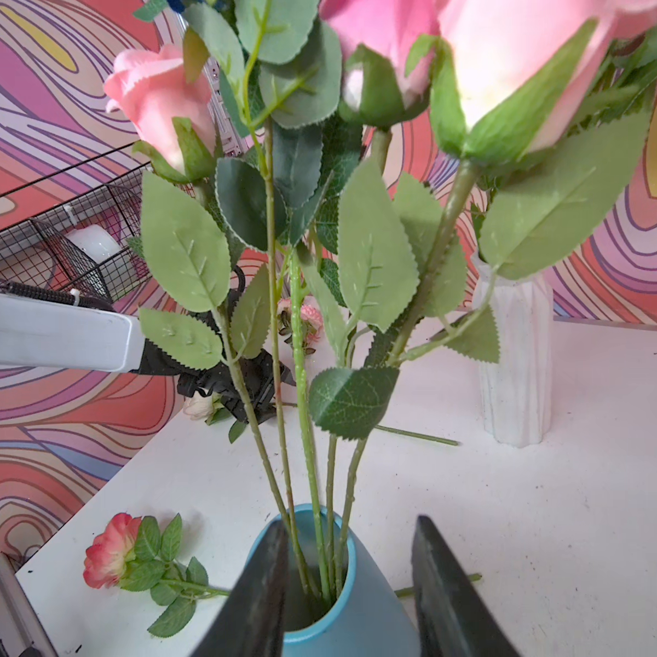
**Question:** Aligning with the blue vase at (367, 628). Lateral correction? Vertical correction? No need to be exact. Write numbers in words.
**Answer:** Right by eleven millimetres; down by one hundred fifty-four millimetres.

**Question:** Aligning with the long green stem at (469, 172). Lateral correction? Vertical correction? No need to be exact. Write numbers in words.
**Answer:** Right by thirty-seven millimetres; up by seventy-seven millimetres.

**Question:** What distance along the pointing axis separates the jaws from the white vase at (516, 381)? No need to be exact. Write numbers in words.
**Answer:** Two hundred eighty-eight millimetres.

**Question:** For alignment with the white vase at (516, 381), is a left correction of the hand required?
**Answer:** No.

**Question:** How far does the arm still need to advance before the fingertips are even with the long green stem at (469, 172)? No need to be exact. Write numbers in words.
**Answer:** Sixty-two millimetres.

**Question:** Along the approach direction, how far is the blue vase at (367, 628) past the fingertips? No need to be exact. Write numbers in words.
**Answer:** Fifty-seven millimetres.

